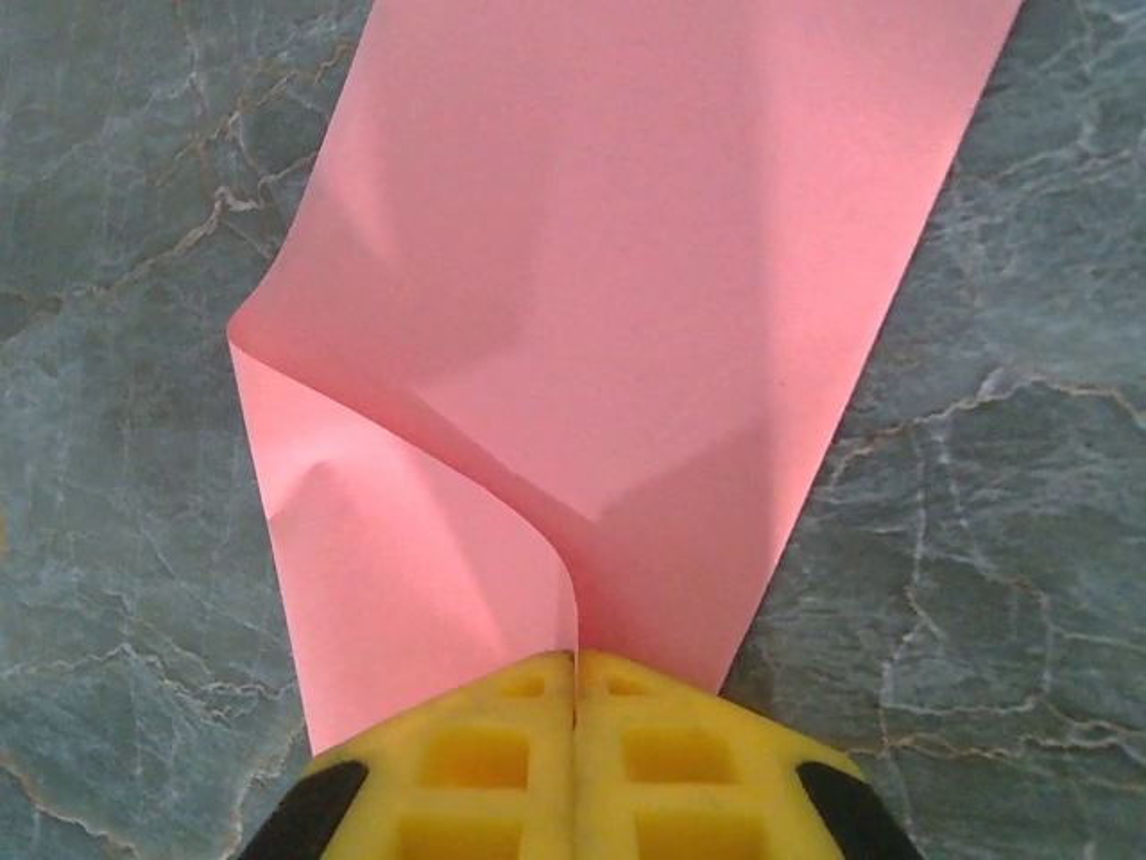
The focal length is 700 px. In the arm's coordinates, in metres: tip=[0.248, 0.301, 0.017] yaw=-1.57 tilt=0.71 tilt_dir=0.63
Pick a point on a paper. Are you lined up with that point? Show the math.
Paper: pixel (555, 335)
Going straight down, the gripper lands at: (590, 683)
Error right in the image: about -0.004 m
Error up in the image: about 0.048 m
Image right, in the arm's axes = (cos(yaw), sin(yaw)) = (cos(-1.57), sin(-1.57)) = (0.001, -1.000)
Image up, in the arm's axes = (-sin(yaw), cos(yaw)) = (1.000, 0.001)
Move = error right * image right + error up * image up = -0.004 * (0.001, -1.000) + 0.048 * (1.000, 0.001) = (0.048, 0.004) m
Goal = tip + move = (0.248, 0.301) + (0.048, 0.004) = (0.296, 0.305) m
Distance to move = sqrt(0.048^2 + 0.004^2) = 0.048 m
Lined up (within 0.02 m)? 0.048 >= 0.02, so no
